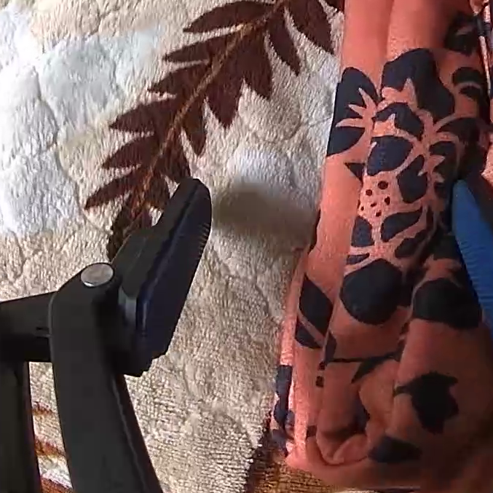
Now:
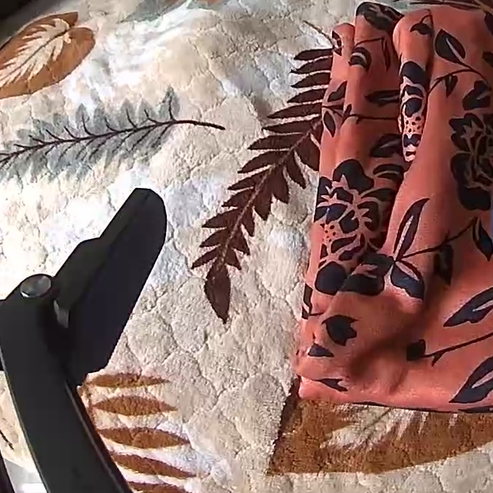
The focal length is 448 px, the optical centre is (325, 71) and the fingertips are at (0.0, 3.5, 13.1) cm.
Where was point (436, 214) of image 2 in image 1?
out of view
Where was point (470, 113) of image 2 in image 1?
out of view
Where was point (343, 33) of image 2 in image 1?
out of view
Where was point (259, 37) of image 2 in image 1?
out of view
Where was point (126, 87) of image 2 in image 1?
out of view
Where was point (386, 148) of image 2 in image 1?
[461, 38]
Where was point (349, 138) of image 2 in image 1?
[417, 7]
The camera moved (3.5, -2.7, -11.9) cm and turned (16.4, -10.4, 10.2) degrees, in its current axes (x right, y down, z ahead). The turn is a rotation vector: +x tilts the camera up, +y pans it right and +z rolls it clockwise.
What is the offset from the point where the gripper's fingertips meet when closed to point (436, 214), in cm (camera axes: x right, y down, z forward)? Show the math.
In image 1: out of view, so can't triangulate
Depth by eye ≈ 19.2 cm
Right of the camera ≈ 5.1 cm
Down from the camera ≈ 6.5 cm
From the fingertips = (right, down, depth) - fingertips = (5.1, 6.5, 19.2) - (0.0, 3.5, 13.1) = (5.1, 3.0, 6.1) cm
Between the fingers? no
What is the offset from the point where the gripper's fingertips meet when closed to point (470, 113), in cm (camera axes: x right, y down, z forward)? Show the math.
In image 1: out of view, so can't triangulate
Depth by eye ≈ 23.2 cm
Right of the camera ≈ 7.9 cm
Down from the camera ≈ 2.3 cm
From the fingertips = (right, down, depth) - fingertips = (7.9, 2.3, 23.2) - (0.0, 3.5, 13.1) = (7.9, -1.2, 10.1) cm
Between the fingers? no
